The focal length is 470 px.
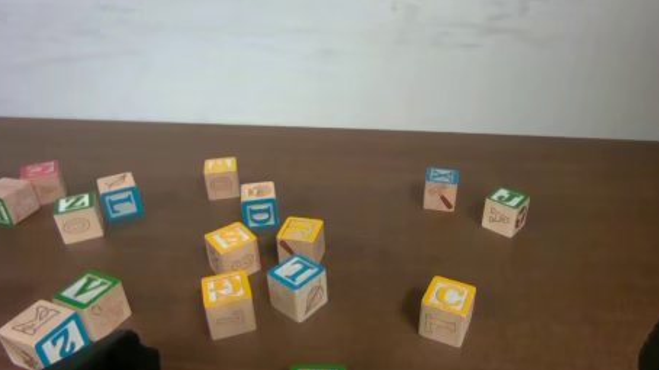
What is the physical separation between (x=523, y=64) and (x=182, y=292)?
0.459 meters

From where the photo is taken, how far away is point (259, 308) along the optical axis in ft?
1.132

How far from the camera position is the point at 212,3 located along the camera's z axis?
0.575 m

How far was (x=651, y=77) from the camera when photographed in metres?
0.542

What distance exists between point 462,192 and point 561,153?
0.569 ft

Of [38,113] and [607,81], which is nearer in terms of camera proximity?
[607,81]

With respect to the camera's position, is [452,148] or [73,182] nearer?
[73,182]

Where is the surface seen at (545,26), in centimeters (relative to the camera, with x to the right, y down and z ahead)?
(25.4, -18.7, 53.3)

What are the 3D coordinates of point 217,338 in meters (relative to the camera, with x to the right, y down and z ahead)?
(-0.074, 0.103, 0.322)

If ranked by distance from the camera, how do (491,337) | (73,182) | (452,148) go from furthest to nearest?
(452,148) > (73,182) > (491,337)

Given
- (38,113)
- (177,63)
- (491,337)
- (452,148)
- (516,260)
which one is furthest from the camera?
(38,113)

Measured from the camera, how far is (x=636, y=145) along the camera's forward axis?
569mm

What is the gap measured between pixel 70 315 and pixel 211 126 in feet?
1.234

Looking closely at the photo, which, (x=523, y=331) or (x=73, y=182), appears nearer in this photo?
(x=523, y=331)

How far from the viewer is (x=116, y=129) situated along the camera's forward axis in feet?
2.128

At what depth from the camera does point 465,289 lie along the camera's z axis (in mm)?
308

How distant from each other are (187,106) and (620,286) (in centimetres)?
54.5

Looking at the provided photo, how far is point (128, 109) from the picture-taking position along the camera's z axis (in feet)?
2.171

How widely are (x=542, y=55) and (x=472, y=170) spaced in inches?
6.81

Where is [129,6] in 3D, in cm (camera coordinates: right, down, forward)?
(-23.9, -21.6, 59.2)

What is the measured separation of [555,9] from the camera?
52.2 cm

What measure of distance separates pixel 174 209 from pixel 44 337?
190 millimetres

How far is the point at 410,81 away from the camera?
588mm
